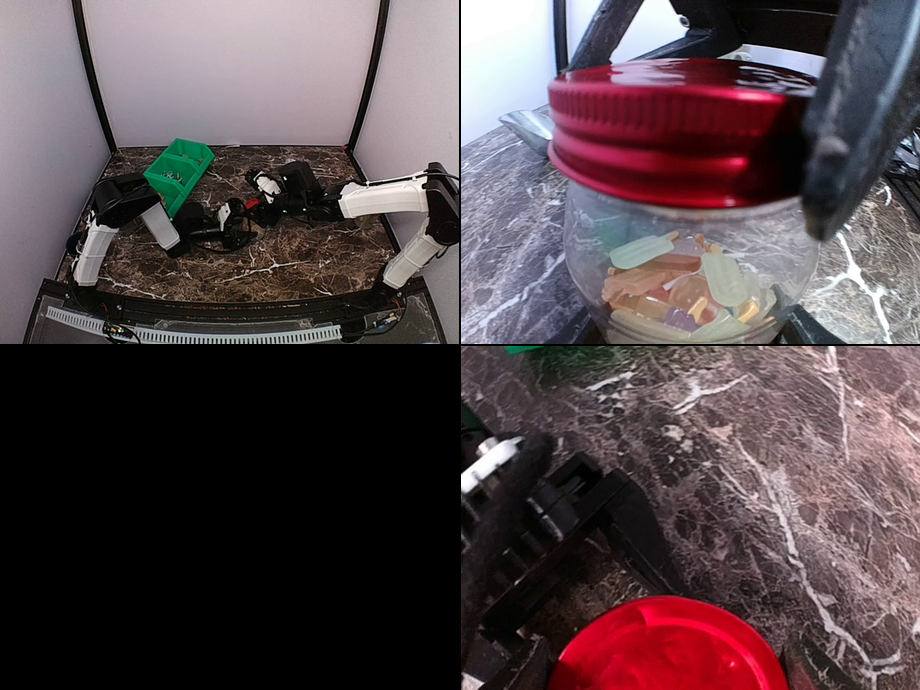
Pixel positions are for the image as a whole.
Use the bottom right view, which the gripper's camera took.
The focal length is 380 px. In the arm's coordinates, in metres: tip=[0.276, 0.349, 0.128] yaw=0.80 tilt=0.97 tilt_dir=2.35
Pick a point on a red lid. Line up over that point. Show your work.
Red lid: pixel (665, 667)
Going straight down, the gripper lands at: (666, 655)
Offset right in the picture ≈ -0.001 m
Offset up in the picture ≈ -0.004 m
Picture right, in the arm's axes = (cos(yaw), sin(yaw)) = (cos(0.80), sin(0.80)) = (0.697, 0.717)
Picture up, in the arm's axes = (-sin(yaw), cos(yaw)) = (-0.717, 0.697)
Move = offset right * picture right + offset up * picture up = -0.001 * (0.697, 0.717) + (-0.004) * (-0.717, 0.697) = (0.002, -0.004) m
New position = tip + move = (0.276, 0.349) + (0.002, -0.004) = (0.278, 0.345) m
Length of the move = sqrt(0.002^2 + (-0.004)^2) = 0.004 m
Lined up to begin with (within 0.02 m)? 0.004 < 0.02, so yes
